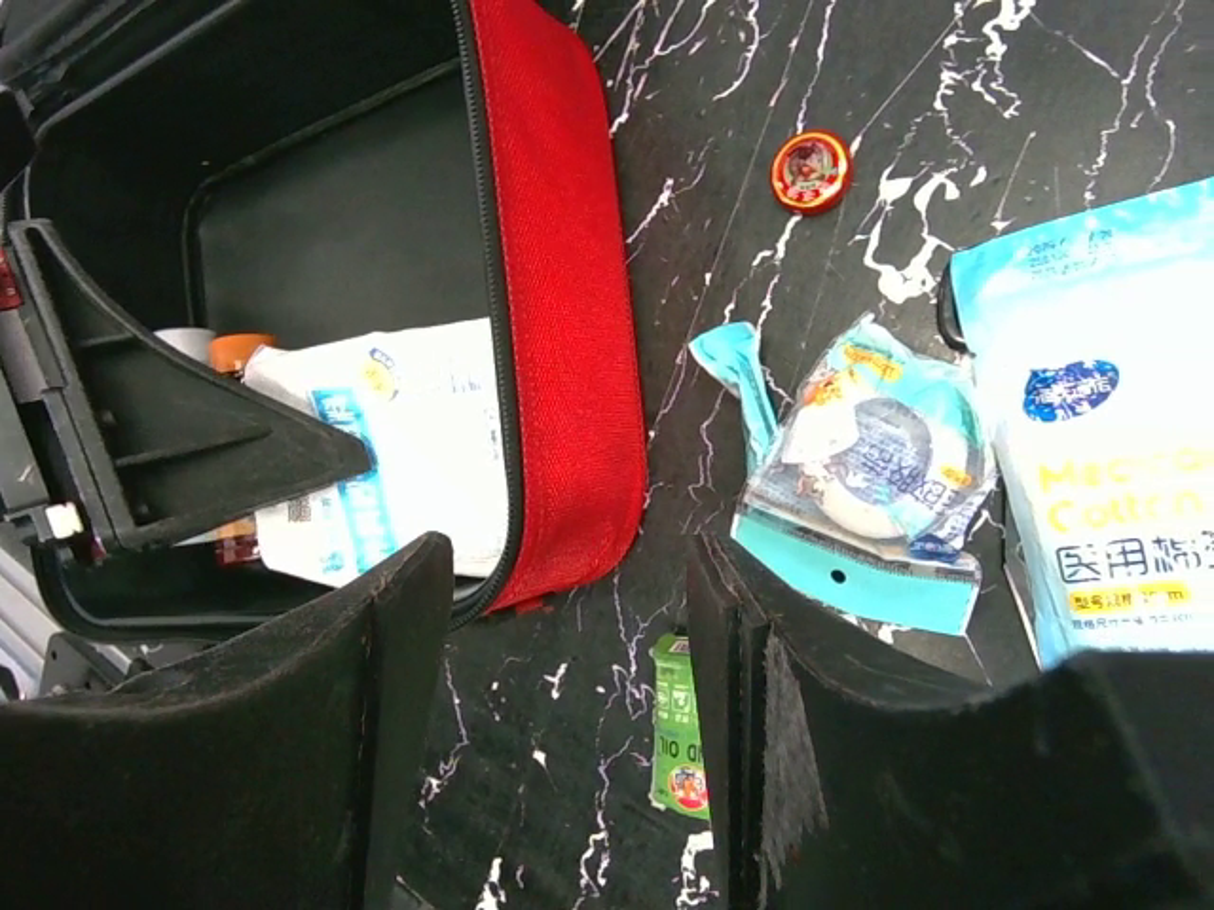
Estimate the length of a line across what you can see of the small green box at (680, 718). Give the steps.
Real size ~ 5.8 cm
Edges: (680, 636), (680, 812)
Size in pixels = 812 - 636 = 176 px
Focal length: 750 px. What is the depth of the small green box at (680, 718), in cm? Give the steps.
Depth = focal length * real size / size in pixels = 750 * 5.8 / 176 = 24.7 cm
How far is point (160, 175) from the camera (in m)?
0.357
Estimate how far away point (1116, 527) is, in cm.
19.7
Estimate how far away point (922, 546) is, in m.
0.221
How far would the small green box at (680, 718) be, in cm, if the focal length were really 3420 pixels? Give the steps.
Depth = focal length * real size / size in pixels = 3420 * 5.8 / 176 = 112.7 cm
